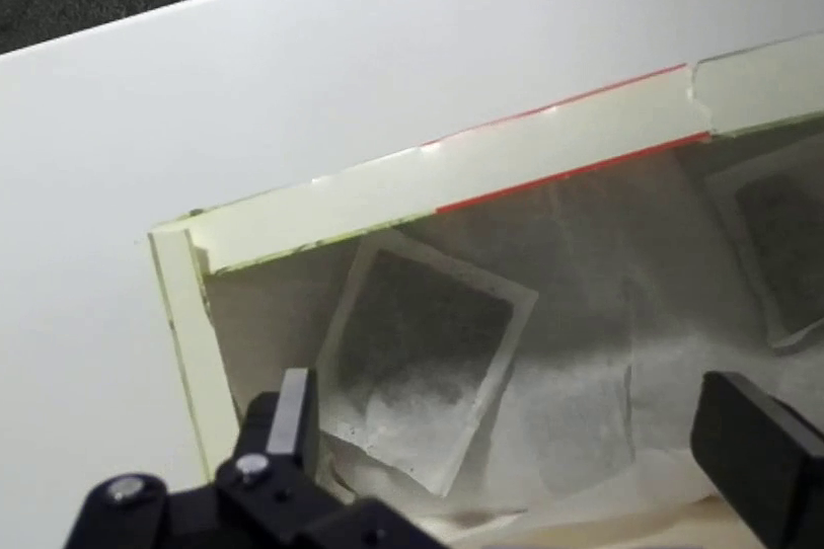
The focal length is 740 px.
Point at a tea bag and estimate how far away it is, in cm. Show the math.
Location: (428, 321)
Endpoints: (370, 458), (455, 259)
Apparent size = sqrt((455 - 370)**2 + (458 - 259)**2) = 216 px
True size ~ 7.4 cm
Distance = focal length * true size / apparent size = 740 * 7.4 / 216 = 25.4 cm
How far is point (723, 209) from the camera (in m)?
0.235
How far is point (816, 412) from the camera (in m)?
0.209
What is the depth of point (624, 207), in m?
0.229
